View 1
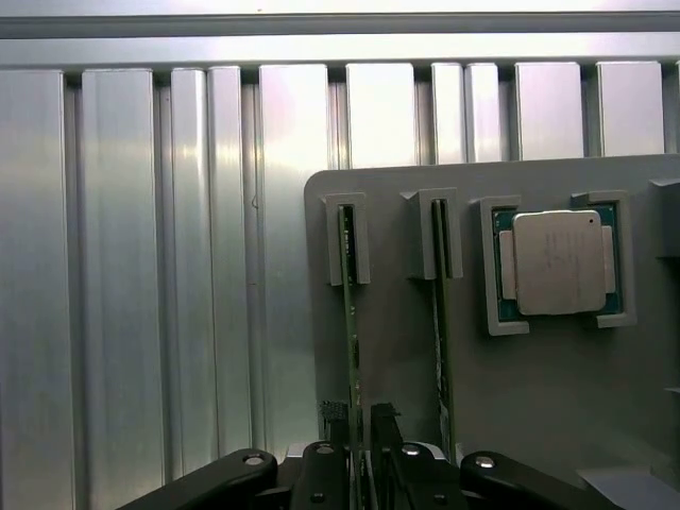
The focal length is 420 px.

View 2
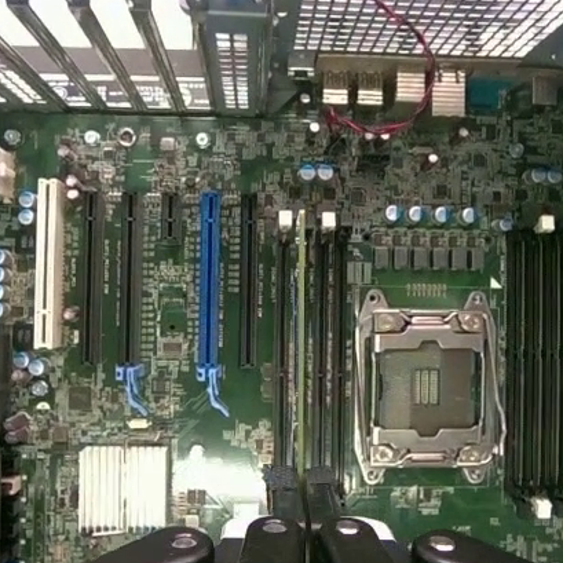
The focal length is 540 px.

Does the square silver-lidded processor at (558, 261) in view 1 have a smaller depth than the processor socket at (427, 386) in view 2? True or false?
True
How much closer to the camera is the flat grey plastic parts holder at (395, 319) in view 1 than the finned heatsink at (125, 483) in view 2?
9.4 cm
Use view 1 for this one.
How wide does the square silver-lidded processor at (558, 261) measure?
About 3.7 cm
